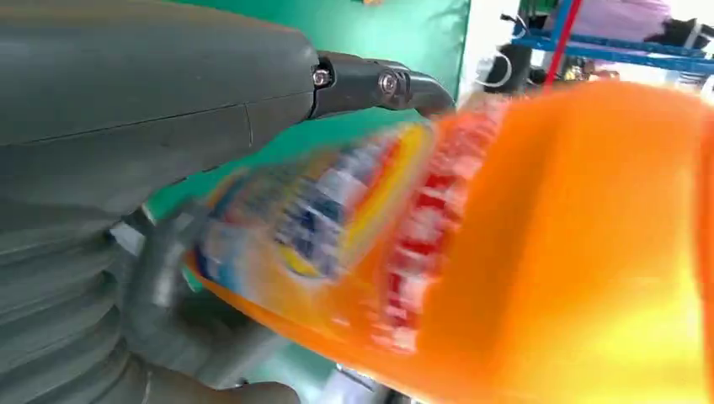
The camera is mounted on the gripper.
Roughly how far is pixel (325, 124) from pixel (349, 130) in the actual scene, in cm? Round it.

roughly 5 centimetres

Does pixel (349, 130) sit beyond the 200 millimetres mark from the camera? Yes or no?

yes

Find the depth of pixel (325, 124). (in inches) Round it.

Approximately 18 inches.

